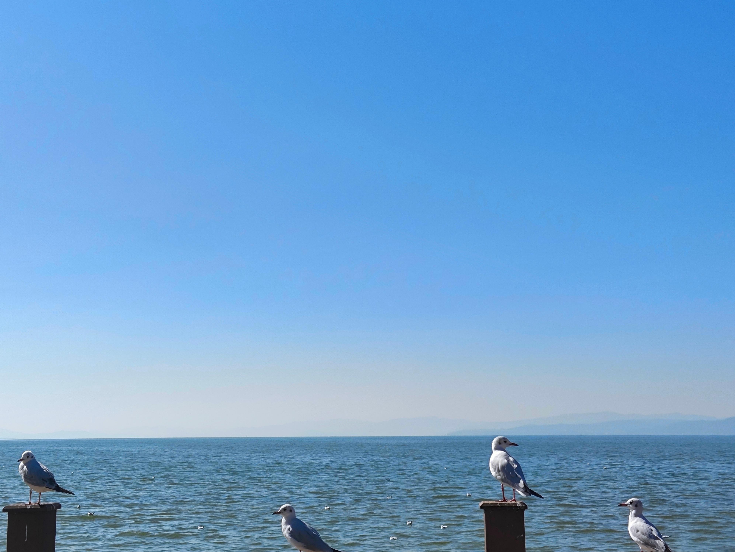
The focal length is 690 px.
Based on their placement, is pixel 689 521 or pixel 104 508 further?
pixel 104 508

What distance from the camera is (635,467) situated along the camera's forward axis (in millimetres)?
79541

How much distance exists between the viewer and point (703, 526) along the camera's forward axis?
95.4 ft

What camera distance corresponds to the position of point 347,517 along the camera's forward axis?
31611 mm

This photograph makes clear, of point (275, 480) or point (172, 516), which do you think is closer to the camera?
point (172, 516)

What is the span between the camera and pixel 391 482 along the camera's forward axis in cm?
5466

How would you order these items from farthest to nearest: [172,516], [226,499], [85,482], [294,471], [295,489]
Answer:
[294,471] > [85,482] > [295,489] > [226,499] > [172,516]

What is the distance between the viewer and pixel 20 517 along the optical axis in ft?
16.7

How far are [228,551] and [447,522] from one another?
10.3m

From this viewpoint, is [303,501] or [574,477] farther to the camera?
[574,477]

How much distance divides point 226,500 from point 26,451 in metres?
33.6

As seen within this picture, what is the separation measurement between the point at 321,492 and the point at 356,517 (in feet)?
52.9

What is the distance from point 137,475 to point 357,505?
37765mm

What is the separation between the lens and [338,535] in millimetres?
26194

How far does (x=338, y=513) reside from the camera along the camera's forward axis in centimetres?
3343

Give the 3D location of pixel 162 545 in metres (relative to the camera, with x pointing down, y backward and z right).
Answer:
(9.20, -23.65, -7.00)

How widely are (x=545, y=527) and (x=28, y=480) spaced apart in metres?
23.3

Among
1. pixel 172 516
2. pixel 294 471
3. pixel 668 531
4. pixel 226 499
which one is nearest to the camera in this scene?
pixel 668 531

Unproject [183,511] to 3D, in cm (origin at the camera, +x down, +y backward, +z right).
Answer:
(1159, -3398, -906)

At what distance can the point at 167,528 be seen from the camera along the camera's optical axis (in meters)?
28.0

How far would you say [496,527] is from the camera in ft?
16.5

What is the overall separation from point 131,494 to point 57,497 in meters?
7.95

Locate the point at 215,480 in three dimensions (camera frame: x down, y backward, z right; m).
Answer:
(17.19, -58.20, -12.82)
